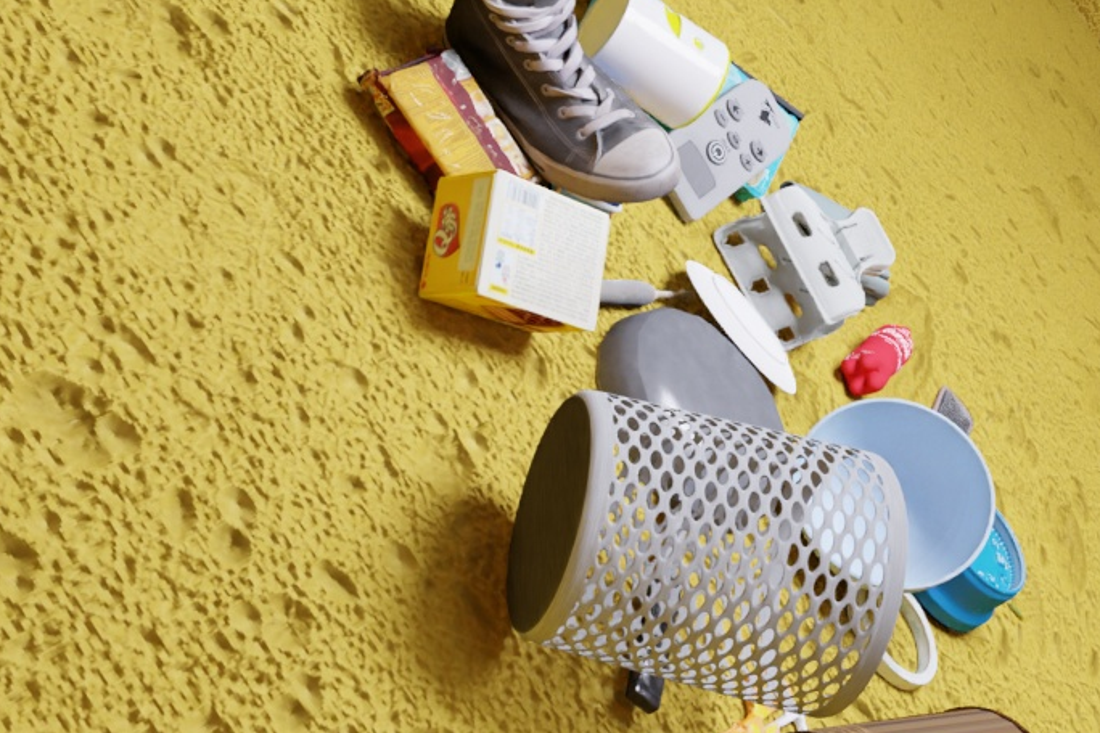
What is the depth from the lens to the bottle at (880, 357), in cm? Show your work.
Edges: (908, 328), (847, 393)
Actual size across the line of sight ≈ 8.2 cm
Size in pixels = √((908 - 847)² + (393 - 328)²) = 89 px
Focal length ≈ 1480 px
Distance from the camera = focal length × actual size / size in pixels = 1480 × 8.2 / 89 = 136.4 cm
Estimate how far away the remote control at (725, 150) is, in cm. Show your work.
Edges: (674, 210), (796, 116)
Actual size across the line of sight ≈ 13.3 cm
Size in pixels = √((796 - 674)² + (210 - 116)²) = 154 px
Distance from the camera = focal length × actual size / size in pixels = 1480 × 13.3 / 154 = 127.8 cm
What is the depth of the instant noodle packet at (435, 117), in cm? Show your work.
Edges: (360, 77), (533, 177)
Actual size across the line of sight ≈ 13.9 cm
Size in pixels = √((533 - 360)² + (177 - 77)²) = 200 px
Distance from the camera = focal length × actual size / size in pixels = 1480 × 13.9 / 200 = 102.9 cm
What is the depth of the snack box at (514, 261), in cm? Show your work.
Edges: (423, 252), (606, 252)
Actual size across the line of sight ≈ 11.9 cm
Size in pixels = 606 - 423 = 183 px
Distance from the camera = focal length × actual size / size in pixels = 1480 × 11.9 / 183 = 96.2 cm
